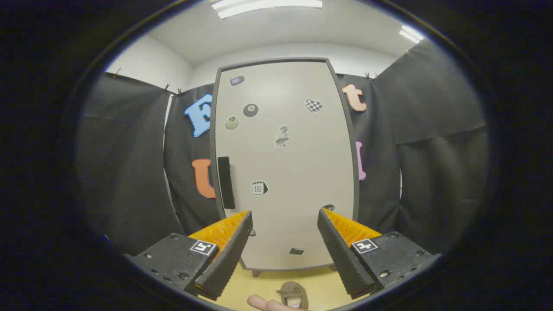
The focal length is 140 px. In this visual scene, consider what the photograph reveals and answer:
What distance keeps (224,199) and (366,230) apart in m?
0.31

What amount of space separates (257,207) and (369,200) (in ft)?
2.96

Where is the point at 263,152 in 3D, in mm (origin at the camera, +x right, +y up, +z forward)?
(-40, 13, 328)

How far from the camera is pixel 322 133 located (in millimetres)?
323

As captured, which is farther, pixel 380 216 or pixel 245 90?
pixel 380 216

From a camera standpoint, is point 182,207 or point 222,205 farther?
point 182,207

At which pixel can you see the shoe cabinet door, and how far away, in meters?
[285,164], 0.324 meters

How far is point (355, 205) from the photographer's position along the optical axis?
307 mm

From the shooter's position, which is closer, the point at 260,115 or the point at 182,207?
the point at 260,115

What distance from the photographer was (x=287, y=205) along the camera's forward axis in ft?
1.05

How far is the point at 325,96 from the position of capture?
0.33 metres

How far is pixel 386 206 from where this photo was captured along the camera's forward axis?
78.7 cm

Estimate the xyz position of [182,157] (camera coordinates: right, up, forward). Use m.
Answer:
(-0.707, -0.003, 0.817)

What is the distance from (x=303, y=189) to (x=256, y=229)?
0.18 metres

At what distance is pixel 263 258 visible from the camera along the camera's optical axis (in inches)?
12.38

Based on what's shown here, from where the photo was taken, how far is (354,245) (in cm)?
6.5

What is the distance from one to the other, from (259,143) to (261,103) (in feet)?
0.40

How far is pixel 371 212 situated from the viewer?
0.81 metres
